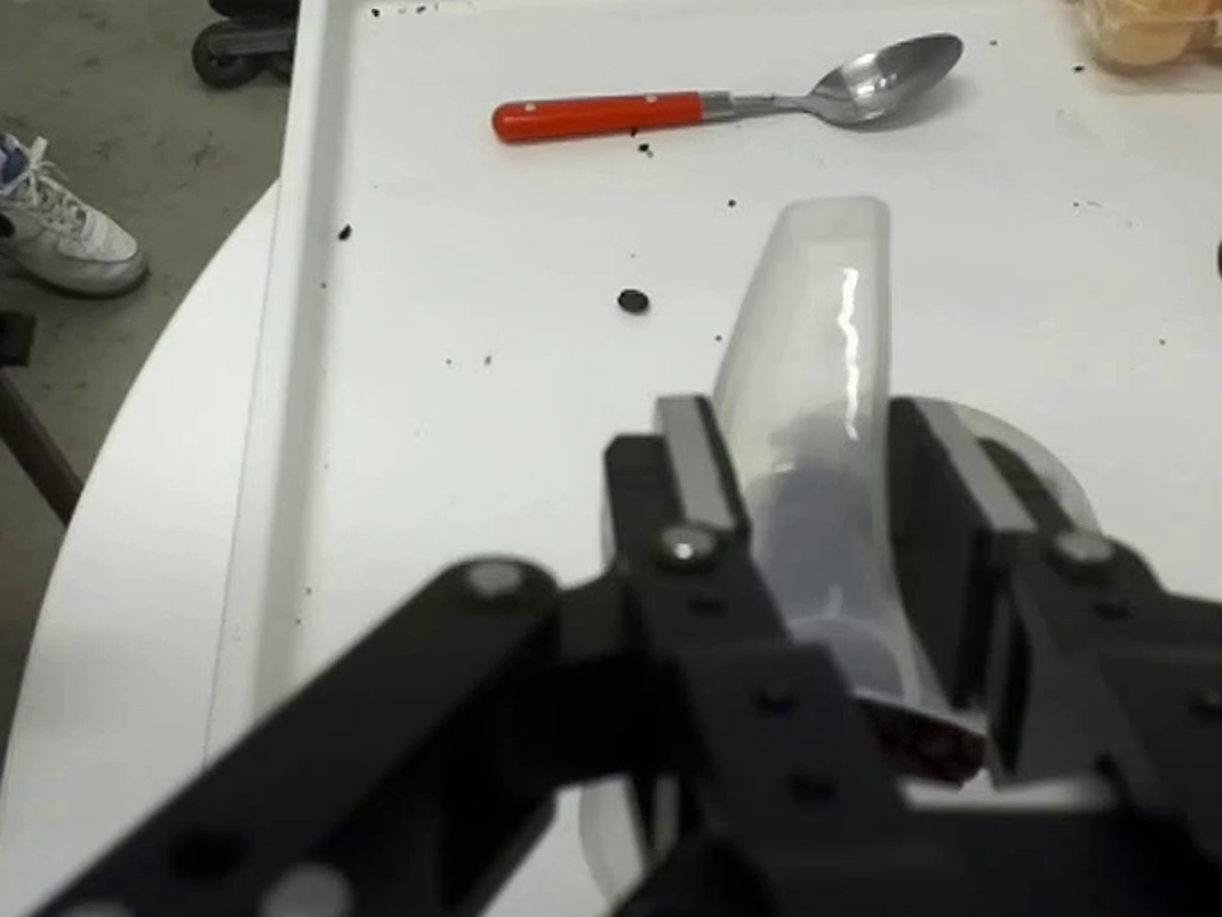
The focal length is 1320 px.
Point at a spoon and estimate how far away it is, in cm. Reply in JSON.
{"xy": [871, 88], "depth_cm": 53.3}
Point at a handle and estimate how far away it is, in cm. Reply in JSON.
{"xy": [535, 119], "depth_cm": 53.9}
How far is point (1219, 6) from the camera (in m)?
0.54
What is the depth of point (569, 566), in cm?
42.3
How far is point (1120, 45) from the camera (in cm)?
54.0
